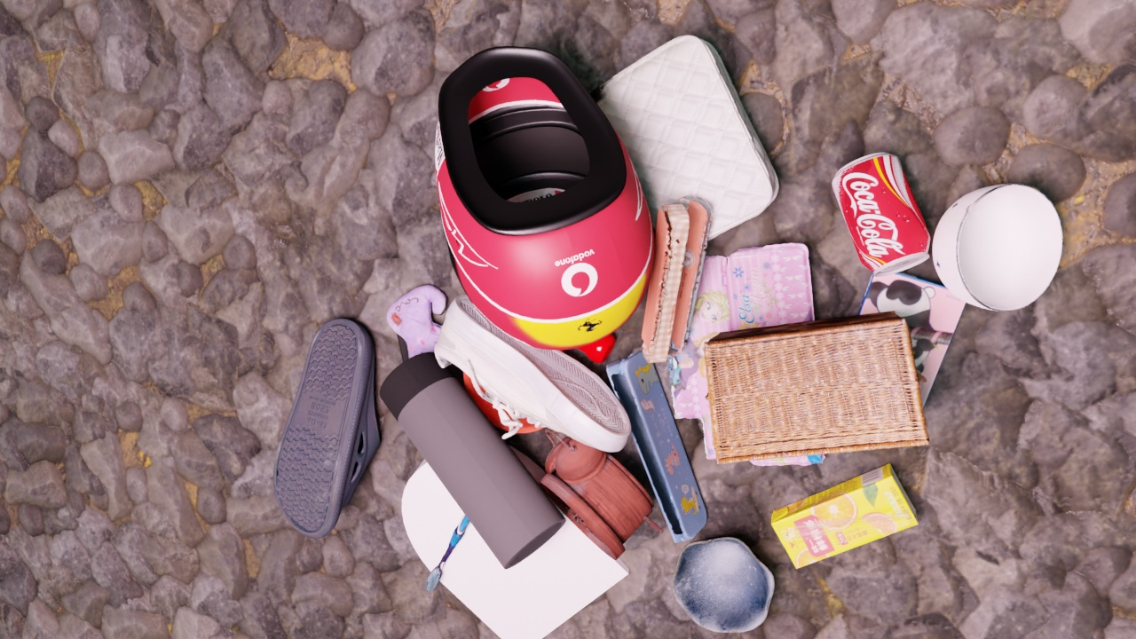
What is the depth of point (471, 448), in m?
0.854
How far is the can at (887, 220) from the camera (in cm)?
76.5
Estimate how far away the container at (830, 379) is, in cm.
76.6
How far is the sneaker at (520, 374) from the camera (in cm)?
86.8
